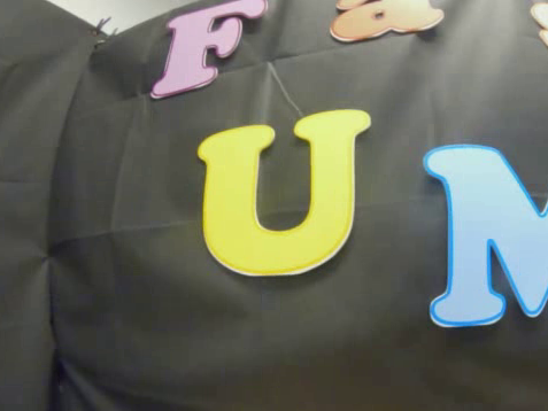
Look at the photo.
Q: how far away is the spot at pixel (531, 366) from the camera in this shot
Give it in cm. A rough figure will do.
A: around 44 centimeters
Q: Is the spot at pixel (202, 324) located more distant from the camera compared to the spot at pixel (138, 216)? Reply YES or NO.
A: NO
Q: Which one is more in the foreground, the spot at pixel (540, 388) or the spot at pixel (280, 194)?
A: the spot at pixel (540, 388)
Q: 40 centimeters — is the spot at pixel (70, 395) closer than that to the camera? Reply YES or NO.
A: NO
